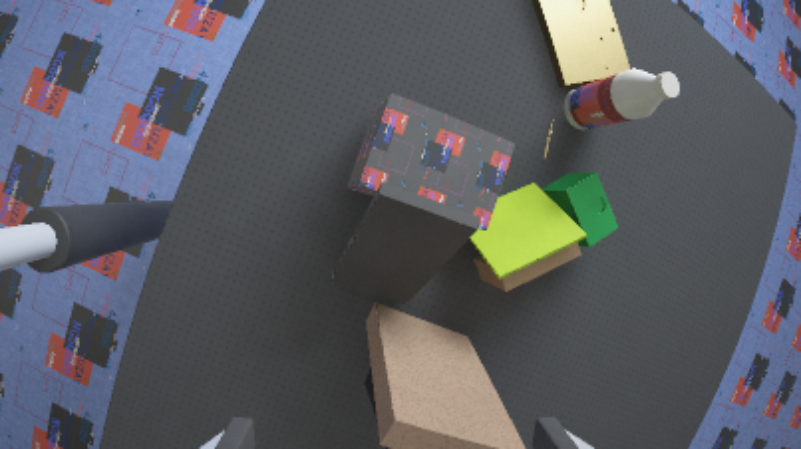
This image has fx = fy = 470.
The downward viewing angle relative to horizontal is 78 deg.
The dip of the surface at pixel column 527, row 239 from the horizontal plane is 55 deg.
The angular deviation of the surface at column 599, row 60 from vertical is 90 deg.
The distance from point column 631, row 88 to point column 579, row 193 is 150 mm.
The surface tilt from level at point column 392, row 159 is 0 deg.
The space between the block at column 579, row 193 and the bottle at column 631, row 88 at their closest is 70 mm.
